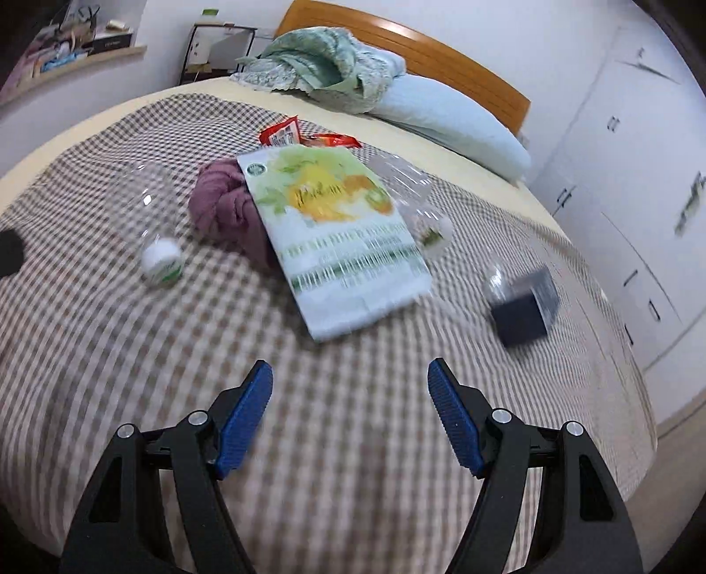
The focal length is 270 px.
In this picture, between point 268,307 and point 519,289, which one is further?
point 519,289

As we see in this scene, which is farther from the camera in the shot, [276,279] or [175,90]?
[175,90]

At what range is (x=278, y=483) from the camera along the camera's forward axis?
0.111 meters

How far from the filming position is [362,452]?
0.140 metres

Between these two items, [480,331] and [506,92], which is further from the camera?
[506,92]

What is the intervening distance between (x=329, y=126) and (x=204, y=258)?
58.5 cm

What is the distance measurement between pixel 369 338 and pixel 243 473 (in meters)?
0.128

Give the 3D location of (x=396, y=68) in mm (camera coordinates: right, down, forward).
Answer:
(183, -906, 809)

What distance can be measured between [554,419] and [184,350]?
1.168 feet

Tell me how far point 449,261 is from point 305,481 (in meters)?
0.306

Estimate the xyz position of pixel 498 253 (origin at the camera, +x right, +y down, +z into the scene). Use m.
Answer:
(0.264, -0.071, 0.436)

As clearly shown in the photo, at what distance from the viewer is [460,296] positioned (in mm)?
294

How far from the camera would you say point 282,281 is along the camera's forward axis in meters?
0.200

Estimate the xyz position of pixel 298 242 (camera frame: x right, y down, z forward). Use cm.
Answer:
(-3.5, -3.3, 17.6)

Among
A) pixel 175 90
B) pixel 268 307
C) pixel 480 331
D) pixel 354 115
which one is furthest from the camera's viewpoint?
pixel 354 115

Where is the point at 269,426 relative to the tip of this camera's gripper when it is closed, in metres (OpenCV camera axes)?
(-0.046, 0.036, 0.001)

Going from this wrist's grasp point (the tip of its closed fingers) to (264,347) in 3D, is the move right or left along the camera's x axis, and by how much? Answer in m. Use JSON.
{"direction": "left", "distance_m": 0.056}

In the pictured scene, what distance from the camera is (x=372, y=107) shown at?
83.5 centimetres

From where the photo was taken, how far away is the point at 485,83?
1.208m

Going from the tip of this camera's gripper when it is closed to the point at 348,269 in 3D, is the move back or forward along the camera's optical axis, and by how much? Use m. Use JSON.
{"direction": "forward", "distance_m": 0.054}

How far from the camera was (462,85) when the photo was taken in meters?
1.246

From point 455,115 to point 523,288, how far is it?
3.366 ft

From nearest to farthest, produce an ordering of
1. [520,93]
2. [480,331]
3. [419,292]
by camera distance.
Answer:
[419,292] < [480,331] < [520,93]

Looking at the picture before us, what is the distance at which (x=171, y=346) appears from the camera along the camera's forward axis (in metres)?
0.133

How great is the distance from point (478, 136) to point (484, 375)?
1.140 meters

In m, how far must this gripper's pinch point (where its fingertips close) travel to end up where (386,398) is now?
0.059

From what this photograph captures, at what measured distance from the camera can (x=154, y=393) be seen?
0.367 ft
